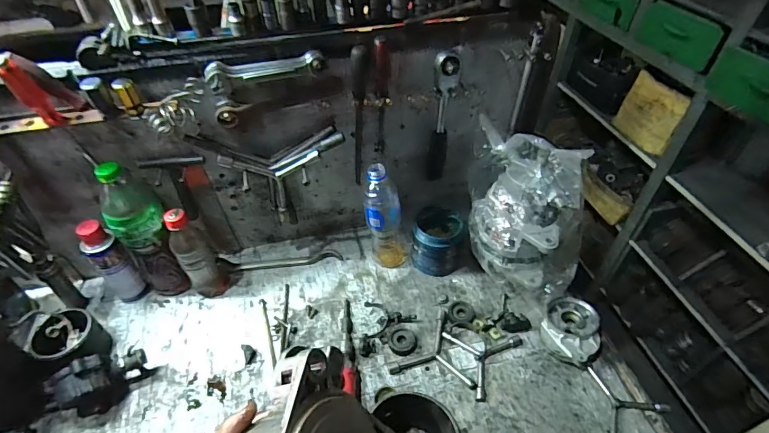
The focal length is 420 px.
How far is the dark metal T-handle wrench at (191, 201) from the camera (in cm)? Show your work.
Edges: (154, 157), (241, 250)
True size parallel to the image plane ≈ 22.4 cm
Apparent size = √((241 − 154)² + (250 − 157)²) = 127 px
Depth = focal length × true size / apparent size = 420 × 22.4 / 127 = 74.1 cm
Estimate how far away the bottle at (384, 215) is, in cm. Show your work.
Edges: (376, 162), (391, 268)
True size parallel to the image plane ≈ 19.1 cm
Apparent size = √((391 − 376)² + (268 − 162)²) = 107 px
Depth = focal length × true size / apparent size = 420 × 19.1 / 107 = 75.0 cm
